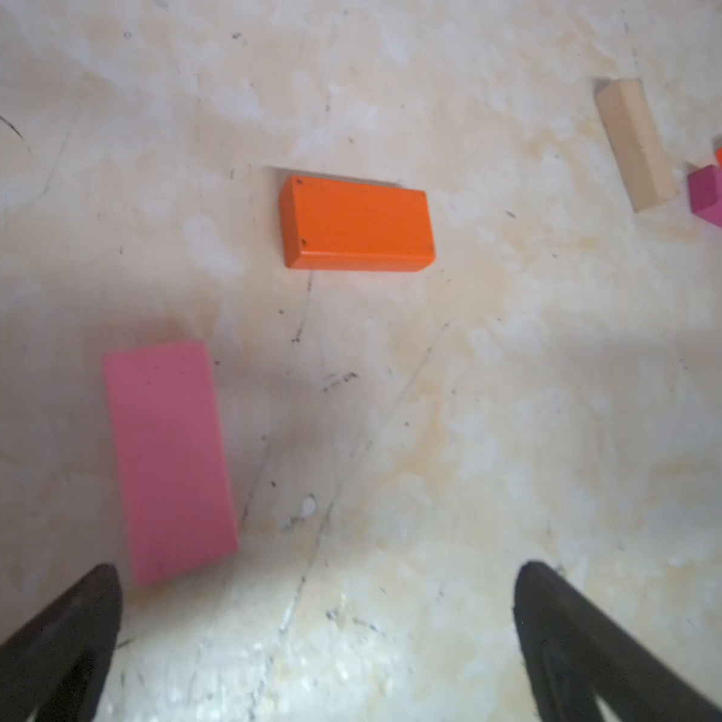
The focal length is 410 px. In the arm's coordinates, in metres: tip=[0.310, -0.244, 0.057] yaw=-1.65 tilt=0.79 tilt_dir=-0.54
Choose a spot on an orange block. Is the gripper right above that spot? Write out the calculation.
Orange block: pixel (352, 227)
Spot straight below the gripper: (261, 547)
Gap right in the picture ≈ 0.027 m
Gap up in the picture ≈ 0.105 m
Picture right, in the arm's axes = (cos(yaw), sin(yaw)) = (cos(-1.65), sin(-1.65)) = (-0.079, -0.997)
Picture up, in the arm's axes = (-sin(yaw), cos(yaw)) = (0.997, -0.079)
Move = gap right * picture right + gap up * picture up = 0.027 * (-0.079, -0.997) + 0.105 * (0.997, -0.079) = (0.103, -0.035) m
Target = tip + move = (0.310, -0.244) + (0.103, -0.035) = (0.413, -0.279) m
Length of the move = sqrt(0.103^2 + (-0.035)^2) = 0.109 m
Lined up (within 0.02 m)? 0.109 >= 0.02, so no
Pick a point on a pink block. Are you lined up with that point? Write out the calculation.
Pink block: pixel (160, 382)
Spot straight below the gripper: (261, 547)
Gap right in the picture ≈ -0.037 m
Gap up in the picture ≈ 0.047 m
Picture right, in the arm's axes = (cos(yaw), sin(yaw)) = (cos(-1.65), sin(-1.65)) = (-0.079, -0.997)
Picture up, in the arm's axes = (-sin(yaw), cos(yaw)) = (0.997, -0.079)
Move = gap right * picture right + gap up * picture up = -0.037 * (-0.079, -0.997) + 0.047 * (0.997, -0.079) = (0.050, 0.033) m
Target = tip + move = (0.310, -0.244) + (0.050, 0.033) = (0.360, -0.211) m
Length of the move = sqrt(0.050^2 + 0.033^2) = 0.060 m
Lined up (within 0.02 m)? 0.060 >= 0.02, so no
